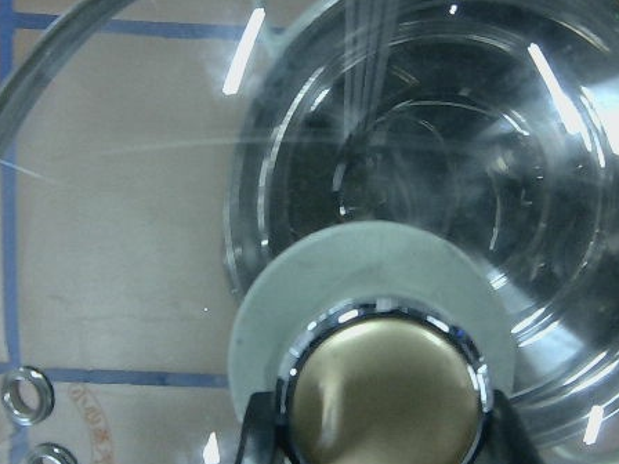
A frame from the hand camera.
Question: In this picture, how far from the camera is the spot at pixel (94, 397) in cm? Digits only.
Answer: 45.1

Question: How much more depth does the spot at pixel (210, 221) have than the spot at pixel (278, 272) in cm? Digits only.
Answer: 27.4

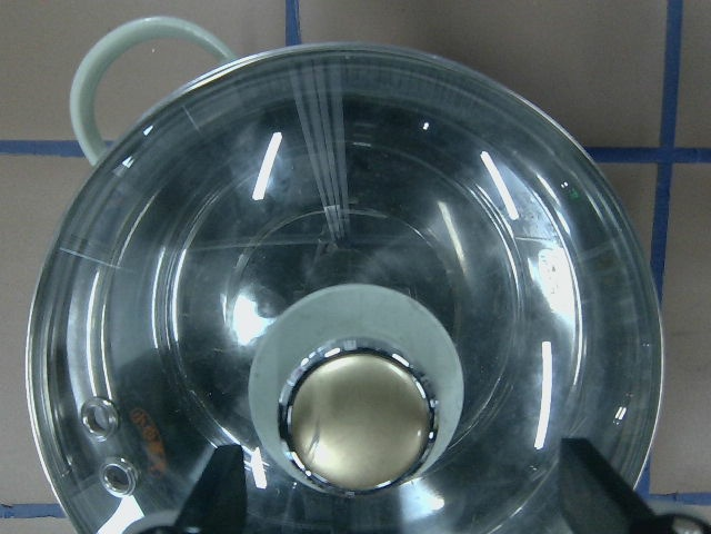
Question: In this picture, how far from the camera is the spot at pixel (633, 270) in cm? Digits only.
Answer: 19.6

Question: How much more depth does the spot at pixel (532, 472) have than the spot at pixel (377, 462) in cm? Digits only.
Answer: 8.6

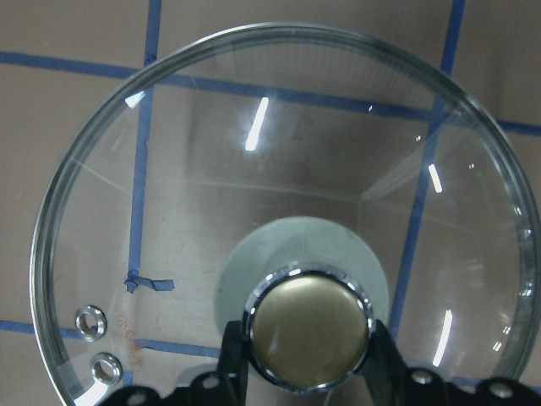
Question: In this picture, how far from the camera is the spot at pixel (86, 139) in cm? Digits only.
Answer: 18.0

